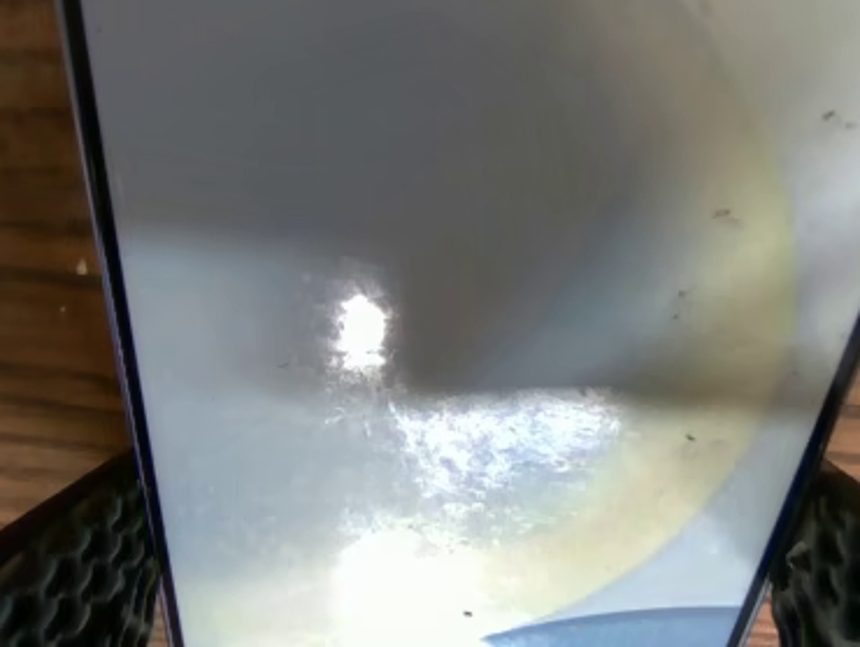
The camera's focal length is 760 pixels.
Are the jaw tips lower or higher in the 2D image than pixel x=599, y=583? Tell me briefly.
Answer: In the 2D image, the jaw tips appear higher than pixel x=599, y=583.
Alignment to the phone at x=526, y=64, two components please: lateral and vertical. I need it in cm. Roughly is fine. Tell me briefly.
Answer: It needs 1 centimeter to the right and 6 centimeters up.
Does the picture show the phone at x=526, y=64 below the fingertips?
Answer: No.
